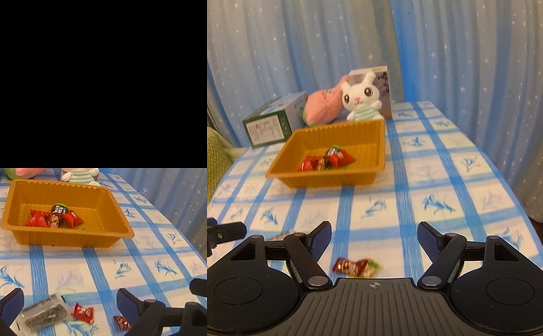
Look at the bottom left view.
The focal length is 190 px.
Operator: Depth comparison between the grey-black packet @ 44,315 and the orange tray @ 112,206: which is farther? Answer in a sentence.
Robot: Of the grey-black packet @ 44,315 and the orange tray @ 112,206, the camera is farther from the orange tray.
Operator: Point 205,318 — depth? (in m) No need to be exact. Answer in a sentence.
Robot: The range from the camera to point 205,318 is 0.08 metres.
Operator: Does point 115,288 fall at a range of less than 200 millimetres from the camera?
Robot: No
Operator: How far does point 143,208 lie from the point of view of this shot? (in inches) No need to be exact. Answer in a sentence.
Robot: The camera is separated from point 143,208 by 26 inches.
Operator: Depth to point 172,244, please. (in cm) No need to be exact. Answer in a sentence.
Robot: The estimated depth of point 172,244 from the camera is 55 centimetres.
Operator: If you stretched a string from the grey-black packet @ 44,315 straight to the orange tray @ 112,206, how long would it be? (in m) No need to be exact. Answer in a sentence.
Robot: The straight-line distance between the grey-black packet @ 44,315 and the orange tray @ 112,206 is 0.33 metres.
